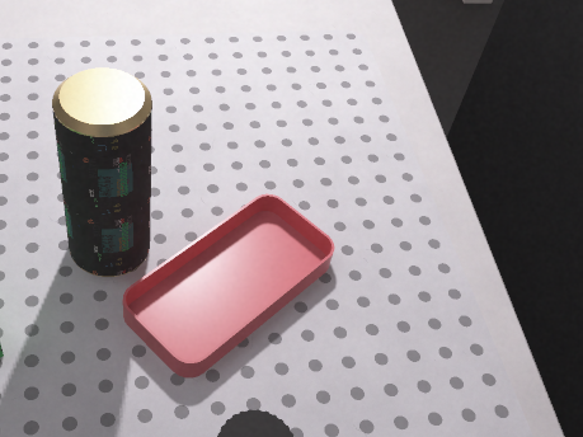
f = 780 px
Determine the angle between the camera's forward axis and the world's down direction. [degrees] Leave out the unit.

41

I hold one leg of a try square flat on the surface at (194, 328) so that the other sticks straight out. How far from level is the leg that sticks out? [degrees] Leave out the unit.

90

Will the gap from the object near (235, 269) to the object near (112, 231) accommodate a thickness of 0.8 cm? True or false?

True.

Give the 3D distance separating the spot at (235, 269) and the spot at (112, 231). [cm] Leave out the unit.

9.3

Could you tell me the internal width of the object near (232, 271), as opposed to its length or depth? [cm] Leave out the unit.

6.4

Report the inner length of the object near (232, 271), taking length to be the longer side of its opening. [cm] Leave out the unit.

13.3

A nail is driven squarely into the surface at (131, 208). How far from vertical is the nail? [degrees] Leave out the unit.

90

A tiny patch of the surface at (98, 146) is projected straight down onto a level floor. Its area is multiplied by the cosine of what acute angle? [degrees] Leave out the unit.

90

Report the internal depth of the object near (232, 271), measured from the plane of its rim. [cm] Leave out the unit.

1.6

